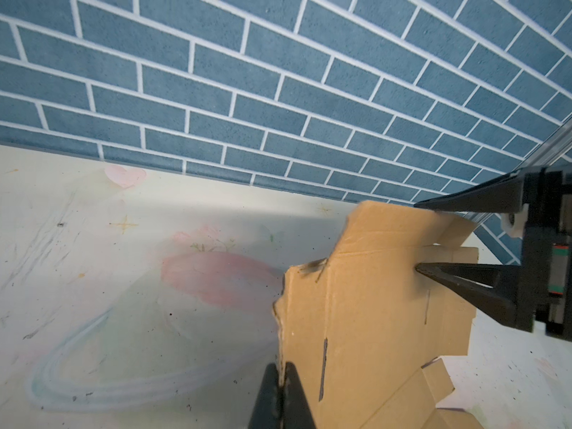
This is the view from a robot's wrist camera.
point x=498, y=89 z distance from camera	46.5 cm
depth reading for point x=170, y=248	29.5 cm
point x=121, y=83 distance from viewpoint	33.4 cm
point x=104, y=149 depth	38.2 cm
